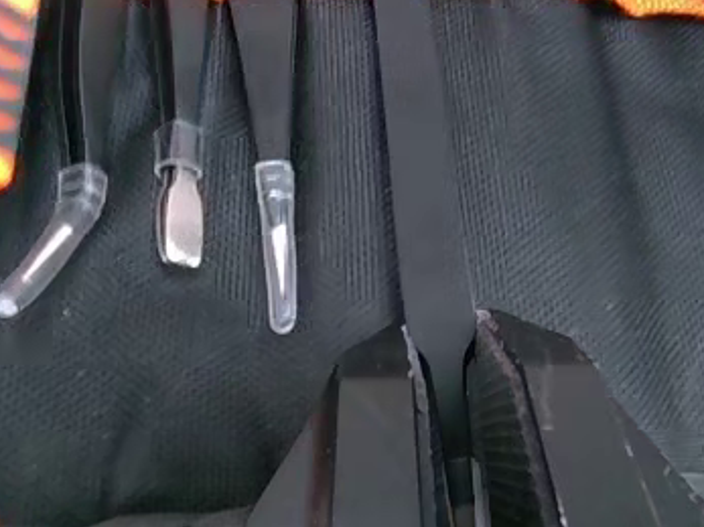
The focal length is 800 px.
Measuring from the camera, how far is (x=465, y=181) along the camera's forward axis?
0.128m

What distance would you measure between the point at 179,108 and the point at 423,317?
51 mm

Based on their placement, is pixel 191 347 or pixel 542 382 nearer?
pixel 542 382

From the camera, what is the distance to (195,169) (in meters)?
0.121

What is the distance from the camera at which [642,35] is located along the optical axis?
0.484ft

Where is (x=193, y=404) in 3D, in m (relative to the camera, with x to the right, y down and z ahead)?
(-0.020, 0.018, 0.104)

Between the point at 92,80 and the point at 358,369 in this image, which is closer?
the point at 358,369

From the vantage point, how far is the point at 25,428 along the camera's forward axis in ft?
0.325

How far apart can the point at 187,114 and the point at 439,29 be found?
0.150 ft

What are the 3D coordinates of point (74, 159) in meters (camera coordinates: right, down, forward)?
(-0.040, -0.015, 0.118)

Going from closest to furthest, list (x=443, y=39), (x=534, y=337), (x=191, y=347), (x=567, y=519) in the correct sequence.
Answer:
(x=567, y=519) < (x=534, y=337) < (x=191, y=347) < (x=443, y=39)

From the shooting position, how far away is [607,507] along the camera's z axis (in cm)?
6.2

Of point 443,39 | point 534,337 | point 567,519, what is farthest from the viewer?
point 443,39

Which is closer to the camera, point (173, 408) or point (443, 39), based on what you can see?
point (173, 408)

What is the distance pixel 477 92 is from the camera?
13.5 centimetres

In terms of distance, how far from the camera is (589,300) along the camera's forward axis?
0.404 feet

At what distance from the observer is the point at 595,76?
0.463ft

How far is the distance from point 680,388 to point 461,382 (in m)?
0.042

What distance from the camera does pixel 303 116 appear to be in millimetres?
128

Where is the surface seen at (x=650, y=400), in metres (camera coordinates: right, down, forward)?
(0.045, 0.020, 0.118)

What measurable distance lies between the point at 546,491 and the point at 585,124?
87mm

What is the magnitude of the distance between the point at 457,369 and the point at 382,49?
0.058 m
